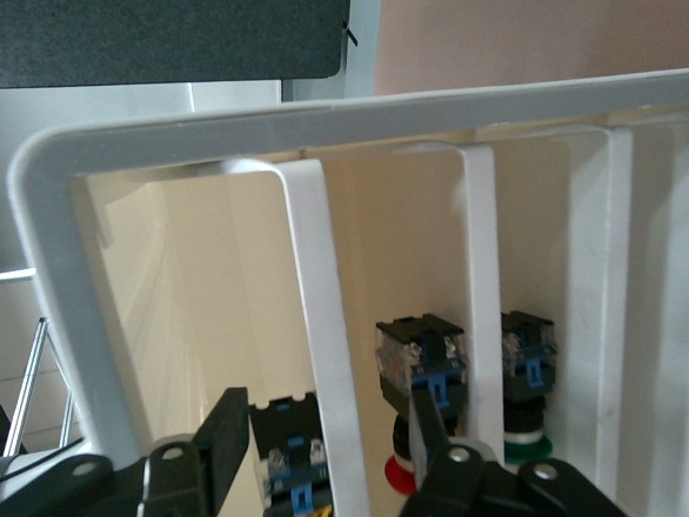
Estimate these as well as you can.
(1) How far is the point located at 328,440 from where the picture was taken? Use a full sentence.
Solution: Measured from the camera, the point located at 328,440 is 16.0 cm away.
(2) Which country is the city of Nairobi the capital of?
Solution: Nairobi is the capital of Kenya.
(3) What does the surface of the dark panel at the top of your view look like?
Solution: It has a fine, speckled dark grey-green texture.
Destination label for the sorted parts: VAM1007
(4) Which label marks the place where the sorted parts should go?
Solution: VAM1007
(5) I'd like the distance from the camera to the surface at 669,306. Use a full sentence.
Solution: The camera is separated from the surface at 669,306 by 23.6 cm.
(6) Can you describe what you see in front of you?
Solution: I see a pale bin split into compartments by dividers, with black and blue push-button switch parts in three of them and my black gripper fingers reaching in from below.
